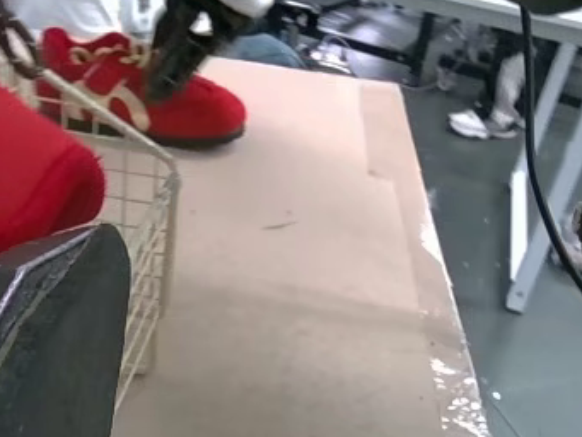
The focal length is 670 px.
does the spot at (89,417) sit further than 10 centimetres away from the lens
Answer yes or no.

No.

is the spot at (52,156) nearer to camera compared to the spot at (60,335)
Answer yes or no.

No.

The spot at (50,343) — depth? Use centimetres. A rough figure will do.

7 centimetres.

